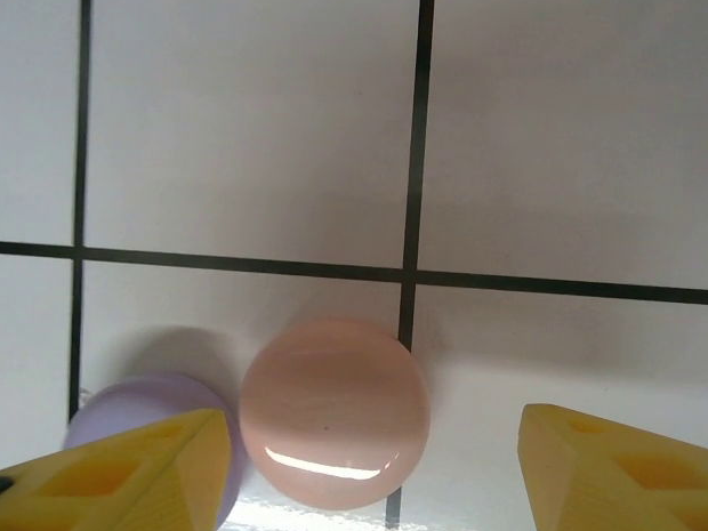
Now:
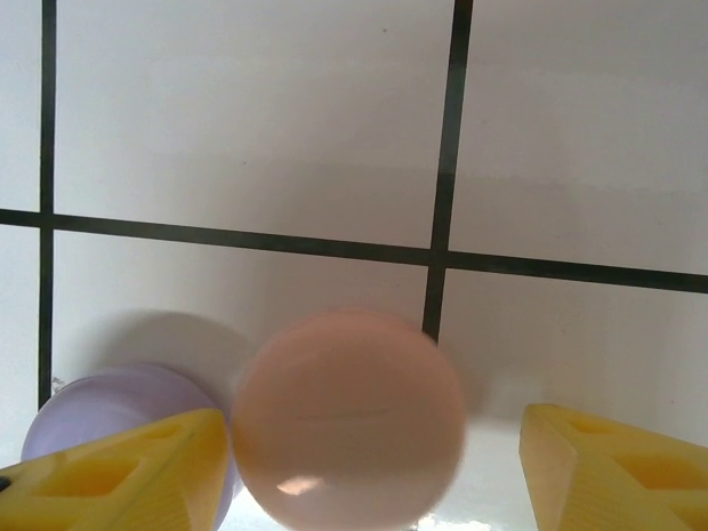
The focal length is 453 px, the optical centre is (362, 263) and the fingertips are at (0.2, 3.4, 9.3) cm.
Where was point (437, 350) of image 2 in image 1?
[410, 354]
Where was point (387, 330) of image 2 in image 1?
[367, 337]
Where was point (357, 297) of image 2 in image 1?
[342, 311]
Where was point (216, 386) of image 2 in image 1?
[226, 390]
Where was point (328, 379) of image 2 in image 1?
[318, 377]
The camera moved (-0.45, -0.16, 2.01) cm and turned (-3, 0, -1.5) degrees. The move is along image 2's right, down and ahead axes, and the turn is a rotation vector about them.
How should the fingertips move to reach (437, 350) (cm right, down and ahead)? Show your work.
In image 1: (410, 354)
Lens distortion: small
Corrected for the turn = (410, 354) rotated by (3, 0, 1.5) degrees = (407, 331)
Disparity in x = 407 - 437 = -30 px
Pixels from centre = 407 - 362 = 45 px
Depth = (focal length · move right - pixels from centre · move ahead) / disparity = (453 · (-0.45) - 45 · 2.01) / (-30) = (-203.85 - 90.45) / (-30) = -294.3 / (-30) = 9.8 cm
Right of the camera = (x - centre x) · depth / focal length = (437 - 362) · 9.8 / 453 = 1.6 cm
Down from the camera = (y - centre y) · depth / focal length = (350 - 263) · 9.8 / 453 = 1.9 cm
Offset = (right, down, depth) - fingertips = (1.6, 1.9, 9.8) - (0.2, 3.4, 9.3) = (1.4, -1.5, 0.5) cm
If I closed now, would that point be between the fingertips? maybe
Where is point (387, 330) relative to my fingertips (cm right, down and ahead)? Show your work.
In image 1: (367, 337)
Lens distortion: small
Corrected for the turn = (367, 337) rotated by (3, 0, 1.5) degrees = (365, 313)
Disparity in x = 365 - 387 = -22 px
Pixels from centre = 365 - 362 = 3 px
Depth = (focal length · move right - pixels from centre · move ahead) / disparity = (453 · (-0.45) - 3 · 2.01) / (-22) = (-203.85 - 6.03) / (-22) = -209.88 / (-22) = 9.5 cm
Right of the camera = (x - centre x) · depth / focal length = (387 - 362) · 9.5 / 453 = 0.5 cm
Down from the camera = (y - centre y) · depth / focal length = (330 - 263) · 9.5 / 453 = 1.4 cm
Offset = (right, down, depth) - fingertips = (0.5, 1.4, 9.5) - (0.2, 3.4, 9.3) = (0.3, -2.0, 0.2) cm
If I closed now, would that point be between the fingertips? maybe
